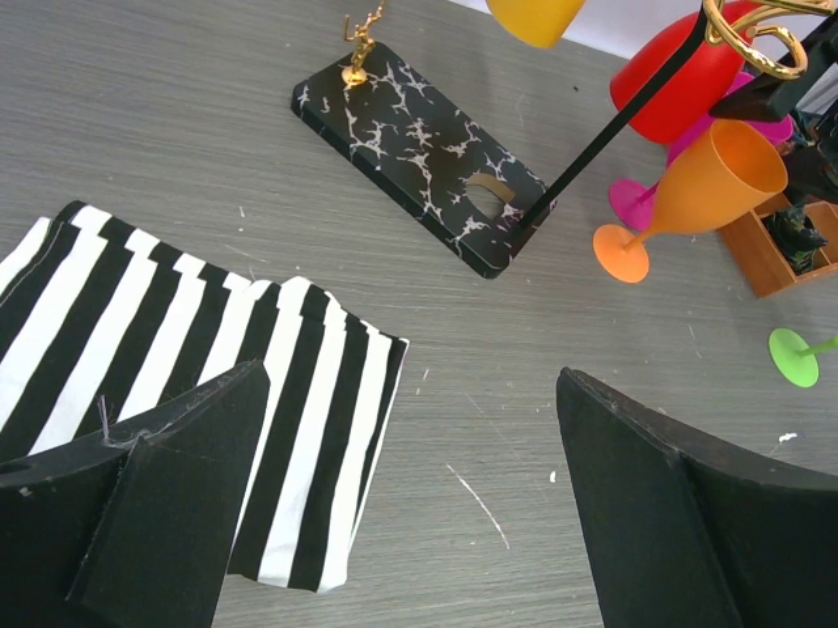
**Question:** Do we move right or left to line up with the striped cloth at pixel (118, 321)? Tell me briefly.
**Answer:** To reach the striped cloth at pixel (118, 321), the hand has to go left.

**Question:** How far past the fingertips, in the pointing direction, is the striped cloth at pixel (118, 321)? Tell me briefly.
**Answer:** The approach depth from the fingertips to the striped cloth at pixel (118, 321) is about 13.8cm.

